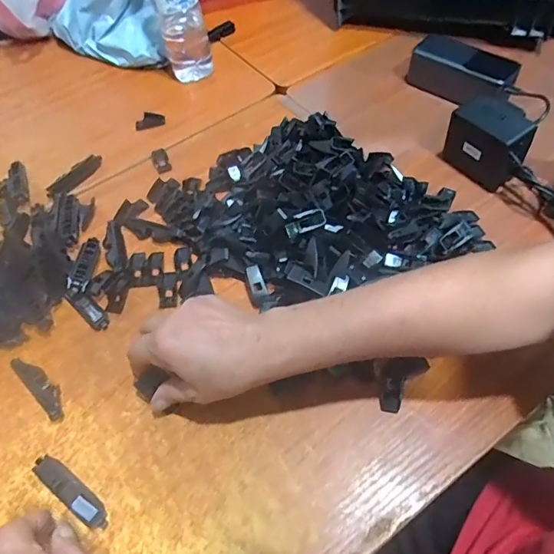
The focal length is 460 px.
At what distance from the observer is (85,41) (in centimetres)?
73.3

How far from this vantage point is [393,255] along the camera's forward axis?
0.46 meters

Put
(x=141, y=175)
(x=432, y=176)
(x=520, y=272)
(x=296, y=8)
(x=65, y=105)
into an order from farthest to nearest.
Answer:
(x=296, y=8)
(x=65, y=105)
(x=141, y=175)
(x=432, y=176)
(x=520, y=272)

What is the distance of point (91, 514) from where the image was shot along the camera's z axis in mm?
368

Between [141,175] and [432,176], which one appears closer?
[432,176]

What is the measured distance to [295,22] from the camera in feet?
2.49

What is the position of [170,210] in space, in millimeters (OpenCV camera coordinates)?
(-125, -78, 545)

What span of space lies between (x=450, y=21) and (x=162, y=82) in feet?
1.45

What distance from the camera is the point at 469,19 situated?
26.57 inches

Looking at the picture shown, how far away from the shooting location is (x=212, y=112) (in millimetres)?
657

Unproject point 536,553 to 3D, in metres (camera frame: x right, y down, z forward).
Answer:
(0.181, 0.193, 0.322)

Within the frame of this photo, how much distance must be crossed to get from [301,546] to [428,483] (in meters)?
0.11

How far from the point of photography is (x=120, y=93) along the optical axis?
685 millimetres

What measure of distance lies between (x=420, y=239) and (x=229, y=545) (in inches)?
12.81

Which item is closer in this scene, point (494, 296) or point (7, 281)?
point (494, 296)

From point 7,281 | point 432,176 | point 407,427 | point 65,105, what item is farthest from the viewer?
point 65,105

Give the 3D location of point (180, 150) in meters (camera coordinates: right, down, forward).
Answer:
(-0.128, -0.168, 0.615)

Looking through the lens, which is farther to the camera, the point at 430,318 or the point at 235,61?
the point at 235,61

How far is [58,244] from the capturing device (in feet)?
1.67

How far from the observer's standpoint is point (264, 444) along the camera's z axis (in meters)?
0.39

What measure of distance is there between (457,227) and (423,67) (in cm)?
27.7

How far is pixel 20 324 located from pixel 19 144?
299 mm

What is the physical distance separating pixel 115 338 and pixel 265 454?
0.624 ft
